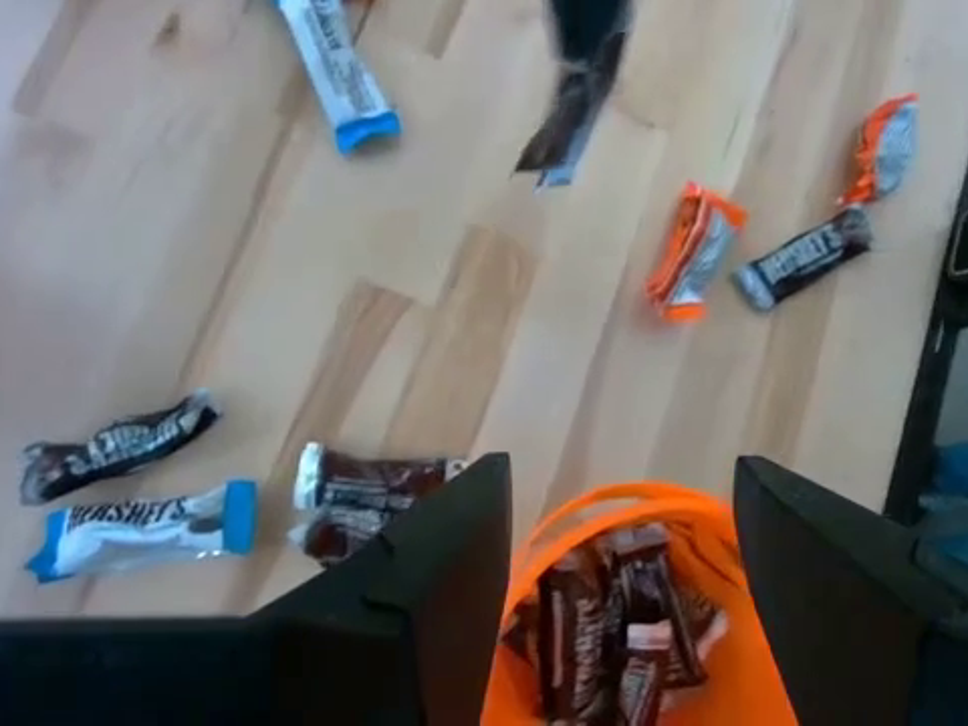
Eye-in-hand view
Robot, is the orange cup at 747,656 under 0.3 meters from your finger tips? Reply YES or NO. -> YES
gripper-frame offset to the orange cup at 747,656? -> 0.073 meters to the right, 0.171 meters down and 0.140 meters forward
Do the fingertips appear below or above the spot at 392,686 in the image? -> above
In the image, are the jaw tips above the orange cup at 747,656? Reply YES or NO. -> YES
